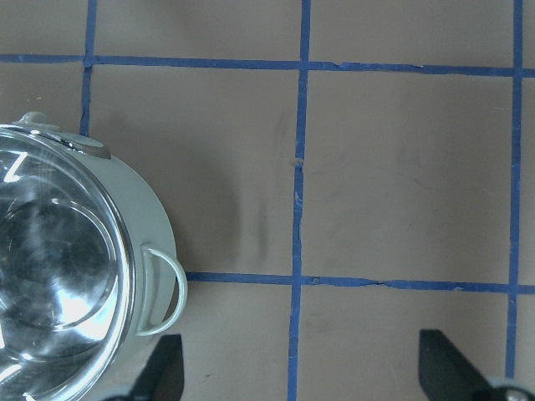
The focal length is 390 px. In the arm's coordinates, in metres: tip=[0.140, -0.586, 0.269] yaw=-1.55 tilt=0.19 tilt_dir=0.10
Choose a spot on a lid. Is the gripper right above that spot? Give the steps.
Lid: pixel (65, 271)
Where the gripper would land: (285, 272)
Gap right in the picture ≈ -0.222 m
Gap up in the picture ≈ 0.010 m
Picture right, in the arm's axes = (cos(yaw), sin(yaw)) = (cos(-1.55), sin(-1.55)) = (0.021, -1.000)
Picture up, in the arm's axes = (-sin(yaw), cos(yaw)) = (1.000, 0.021)
Move = gap right × picture right + gap up × picture up = -0.222 × (0.021, -1.000) + 0.010 × (1.000, 0.021) = (0.005, 0.222) m
New position = tip + move = (0.140, -0.586) + (0.005, 0.222) = (0.145, -0.364) m
Length of the move = √(0.005² + 0.222²) = 0.222 m
Lined up (within 0.02 m)? 0.222 ≥ 0.02, so no
